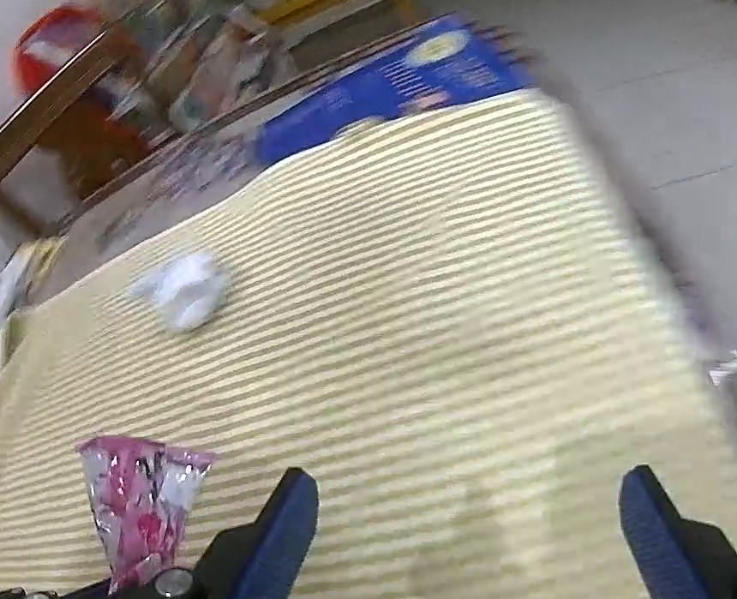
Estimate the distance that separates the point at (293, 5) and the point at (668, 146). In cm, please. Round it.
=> 142cm.
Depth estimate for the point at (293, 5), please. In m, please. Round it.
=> 1.78m.
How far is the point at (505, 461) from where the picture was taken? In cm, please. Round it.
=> 24cm.
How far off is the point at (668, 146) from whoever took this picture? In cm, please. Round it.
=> 135cm.
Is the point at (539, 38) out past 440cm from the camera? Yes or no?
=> No.
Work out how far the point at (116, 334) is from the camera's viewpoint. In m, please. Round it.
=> 0.46m.
